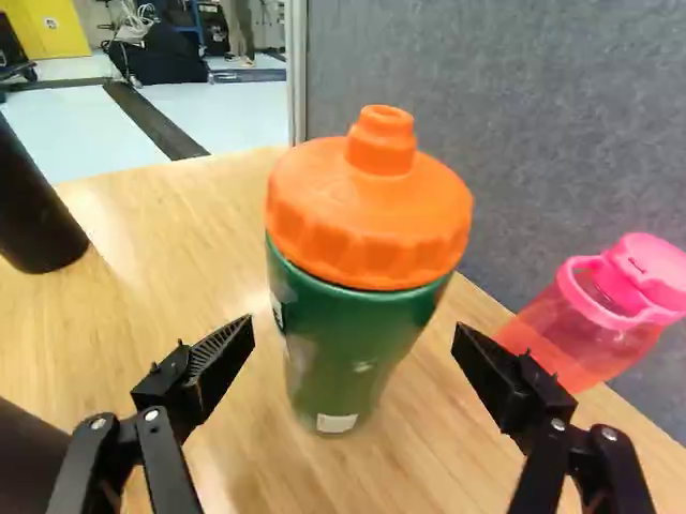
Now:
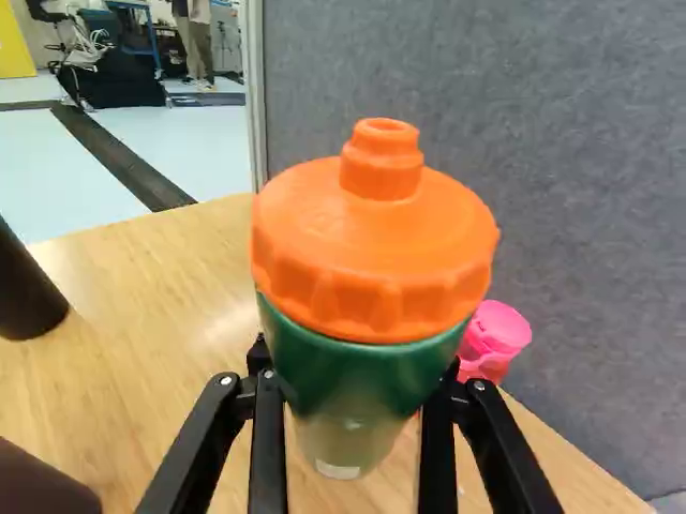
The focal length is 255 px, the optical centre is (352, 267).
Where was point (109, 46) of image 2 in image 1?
[155, 21]
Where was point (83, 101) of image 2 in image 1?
[131, 77]
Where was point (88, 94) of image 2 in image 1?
[136, 70]
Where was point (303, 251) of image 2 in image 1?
moved
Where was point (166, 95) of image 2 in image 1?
[209, 72]
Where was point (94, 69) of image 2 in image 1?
[142, 44]
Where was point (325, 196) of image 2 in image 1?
moved
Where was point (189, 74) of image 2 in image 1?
[231, 51]
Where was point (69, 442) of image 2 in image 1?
[70, 386]
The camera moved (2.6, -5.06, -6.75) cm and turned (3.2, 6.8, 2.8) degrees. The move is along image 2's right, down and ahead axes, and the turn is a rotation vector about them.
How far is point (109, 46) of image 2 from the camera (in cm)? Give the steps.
In image 1: (155, 21)
Lens distortion: too large to triangulate
Depth by eye ≈ 259.4 cm
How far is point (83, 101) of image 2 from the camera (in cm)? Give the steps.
In image 1: (131, 77)
Lens distortion: too large to triangulate
Depth by eye ≈ 263.4 cm
